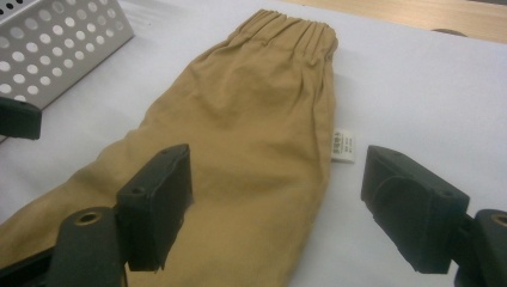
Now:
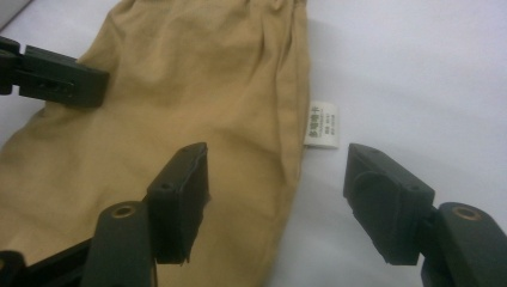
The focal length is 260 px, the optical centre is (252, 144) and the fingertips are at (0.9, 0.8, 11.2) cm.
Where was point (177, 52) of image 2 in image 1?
[238, 89]
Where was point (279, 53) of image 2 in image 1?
[314, 93]
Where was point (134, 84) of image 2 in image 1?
[202, 110]
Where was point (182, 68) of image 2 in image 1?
[240, 101]
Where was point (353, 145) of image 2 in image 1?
[372, 147]
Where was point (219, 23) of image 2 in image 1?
[270, 72]
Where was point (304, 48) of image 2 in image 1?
[332, 91]
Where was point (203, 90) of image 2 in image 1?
[254, 116]
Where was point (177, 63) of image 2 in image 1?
[237, 97]
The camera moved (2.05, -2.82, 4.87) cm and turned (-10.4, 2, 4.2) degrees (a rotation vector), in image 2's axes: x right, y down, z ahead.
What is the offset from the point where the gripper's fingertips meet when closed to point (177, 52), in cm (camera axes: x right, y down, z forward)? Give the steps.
In image 1: (238, 89)
Lens distortion: small
Corrected for the turn = (238, 89) rotated by (10.4, -2, -4.2) degrees = (222, 39)
Disparity in x = 222 - 177 = 45 px
Pixels from centre = 222 - 252 = -30 px
Depth = (focal length · move right - pixels from centre · move ahead) / disparity = (260 · 2.05 - (-30) · 4.87) / 45 = (533 - (-146.1)) / 45 = 679.1 / 45 = 15.1 cm
Right of the camera = (x - centre x) · depth / focal length = (177 - 252) · 15.1 / 260 = -4.4 cm
Down from the camera = (y - centre y) · depth / focal length = (52 - 144) · 15.1 / 260 = -5.3 cm
Offset = (right, down, depth) - fingertips = (-4.4, -5.3, 15.1) - (0.9, 0.8, 11.2) = (-5.3, -6.1, 3.9) cm
Between the fingers? no
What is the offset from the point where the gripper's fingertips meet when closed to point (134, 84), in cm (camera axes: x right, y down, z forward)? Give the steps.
In image 1: (202, 110)
Lens distortion: small
Corrected for the turn = (202, 110) rotated by (10.4, -2, -4.2) degrees = (186, 64)
Disparity in x = 186 - 134 = 52 px
Pixels from centre = 186 - 252 = -66 px
Depth = (focal length · move right - pixels from centre · move ahead) / disparity = (260 · 2.05 - (-66) · 4.87) / 52 = (533 - (-321.42)) / 52 = 854.42 / 52 = 16.4 cm
Right of the camera = (x - centre x) · depth / focal length = (134 - 252) · 16.4 / 260 = -7.4 cm
Down from the camera = (y - centre y) · depth / focal length = (84 - 144) · 16.4 / 260 = -3.8 cm
Offset = (right, down, depth) - fingertips = (-7.4, -3.8, 16.4) - (0.9, 0.8, 11.2) = (-8.3, -4.6, 5.2) cm
Between the fingers? no
